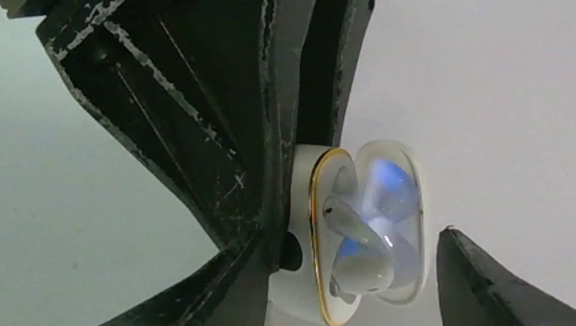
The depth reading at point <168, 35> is 5.7 in.
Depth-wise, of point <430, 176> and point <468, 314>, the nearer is point <468, 314>.
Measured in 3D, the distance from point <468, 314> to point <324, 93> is 3.3 in.
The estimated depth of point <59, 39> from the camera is 5.7 in.
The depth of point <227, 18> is 5.4 in.
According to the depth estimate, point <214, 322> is 3.6 in from the camera.
